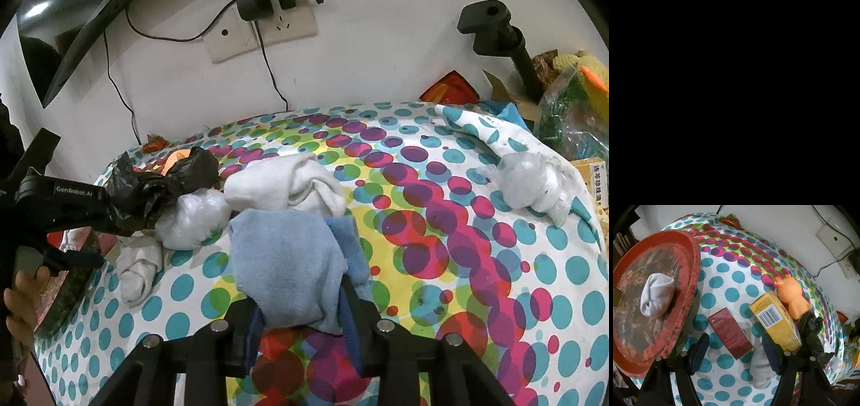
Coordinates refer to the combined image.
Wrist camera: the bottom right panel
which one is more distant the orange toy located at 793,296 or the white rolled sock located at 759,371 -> the orange toy
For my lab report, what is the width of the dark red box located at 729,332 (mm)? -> roughly 28 millimeters
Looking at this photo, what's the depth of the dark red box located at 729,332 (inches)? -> roughly 4 inches
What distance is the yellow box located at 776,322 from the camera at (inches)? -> roughly 4 inches
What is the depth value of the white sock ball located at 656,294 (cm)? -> roughly 9 centimeters
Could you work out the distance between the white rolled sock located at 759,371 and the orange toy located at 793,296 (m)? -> roughly 0.12 meters
